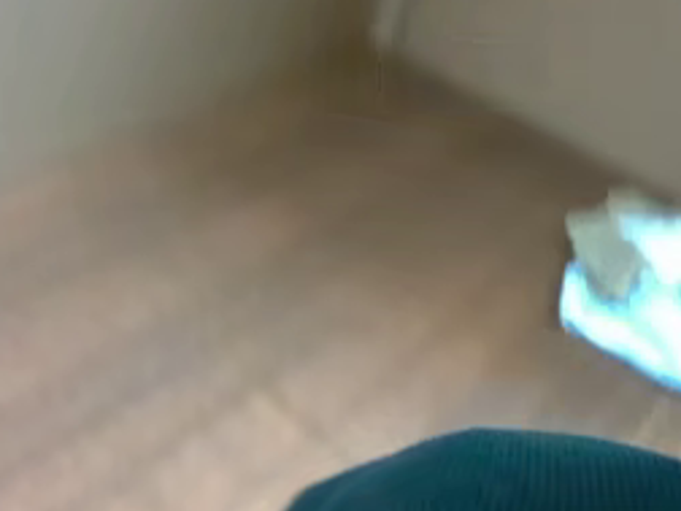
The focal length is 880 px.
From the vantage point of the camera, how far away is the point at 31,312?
635 mm

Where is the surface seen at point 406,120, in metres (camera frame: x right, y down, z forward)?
(0.070, -0.139, 0.901)

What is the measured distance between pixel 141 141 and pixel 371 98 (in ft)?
0.81

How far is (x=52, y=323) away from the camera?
2.068ft

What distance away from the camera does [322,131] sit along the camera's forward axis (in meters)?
0.86

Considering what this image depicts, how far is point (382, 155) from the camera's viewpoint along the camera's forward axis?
845 millimetres

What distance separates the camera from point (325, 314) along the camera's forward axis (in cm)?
66.7

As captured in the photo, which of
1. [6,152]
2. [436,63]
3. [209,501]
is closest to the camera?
[209,501]

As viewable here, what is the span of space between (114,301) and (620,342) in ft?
1.25

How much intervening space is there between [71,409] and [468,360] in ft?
0.88

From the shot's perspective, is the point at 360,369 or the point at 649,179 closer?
the point at 360,369

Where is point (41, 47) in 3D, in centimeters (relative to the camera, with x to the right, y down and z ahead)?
(-21.8, -15.5, 69.4)

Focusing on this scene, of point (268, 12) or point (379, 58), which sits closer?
point (268, 12)

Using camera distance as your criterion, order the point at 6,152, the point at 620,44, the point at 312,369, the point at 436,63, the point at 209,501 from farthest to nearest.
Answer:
the point at 436,63 > the point at 620,44 > the point at 6,152 > the point at 312,369 > the point at 209,501

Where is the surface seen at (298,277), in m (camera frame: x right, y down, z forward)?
(-0.029, 0.017, 0.696)

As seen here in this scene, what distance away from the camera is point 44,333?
62.3cm

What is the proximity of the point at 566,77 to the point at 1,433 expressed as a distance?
2.042 ft

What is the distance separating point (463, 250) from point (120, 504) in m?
0.35

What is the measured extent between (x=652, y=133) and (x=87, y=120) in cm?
52.9

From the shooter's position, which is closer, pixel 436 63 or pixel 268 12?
pixel 268 12

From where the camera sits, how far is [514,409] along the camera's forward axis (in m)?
0.61

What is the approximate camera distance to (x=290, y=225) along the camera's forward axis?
74.3cm

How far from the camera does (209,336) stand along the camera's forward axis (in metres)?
0.64
